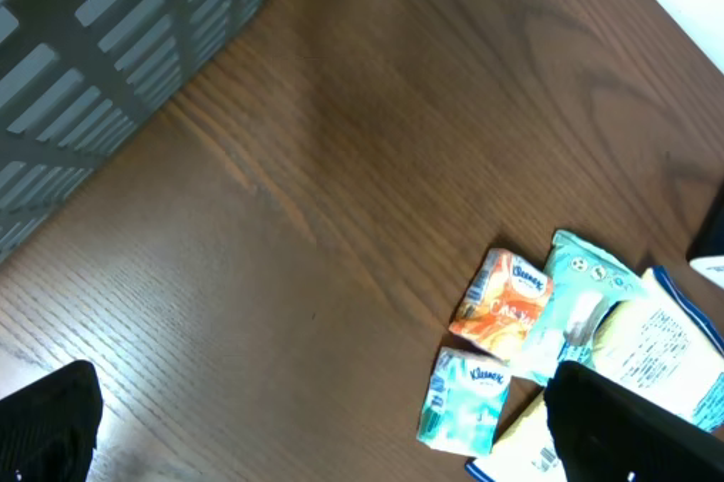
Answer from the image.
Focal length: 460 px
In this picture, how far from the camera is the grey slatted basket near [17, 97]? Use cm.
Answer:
About 13.4 centimetres.
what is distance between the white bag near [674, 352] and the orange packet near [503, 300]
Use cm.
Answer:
Somewhere around 14.4 centimetres.
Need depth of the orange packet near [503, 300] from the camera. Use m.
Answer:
0.341 metres from the camera.
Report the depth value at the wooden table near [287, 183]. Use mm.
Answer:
It's roughly 341 millimetres from the lens.
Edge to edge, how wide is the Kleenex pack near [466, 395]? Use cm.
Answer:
It's about 5.5 centimetres across.
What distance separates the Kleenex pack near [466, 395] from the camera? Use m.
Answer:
Approximately 0.338 metres.
